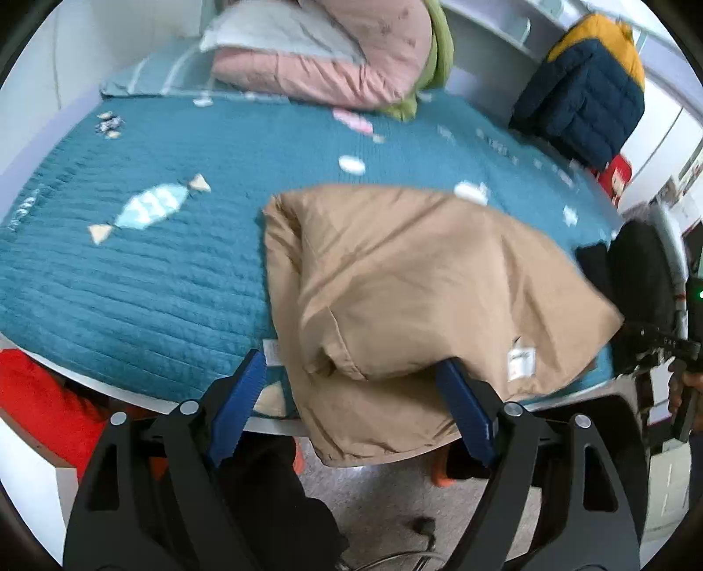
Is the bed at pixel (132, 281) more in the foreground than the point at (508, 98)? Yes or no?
yes
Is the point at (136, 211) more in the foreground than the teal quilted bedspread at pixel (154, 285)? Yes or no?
no
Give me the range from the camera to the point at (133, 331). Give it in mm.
179
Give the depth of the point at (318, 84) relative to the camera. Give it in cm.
44.4
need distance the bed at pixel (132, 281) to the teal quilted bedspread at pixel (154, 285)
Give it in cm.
3.0
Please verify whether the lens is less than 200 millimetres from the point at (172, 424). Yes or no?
yes
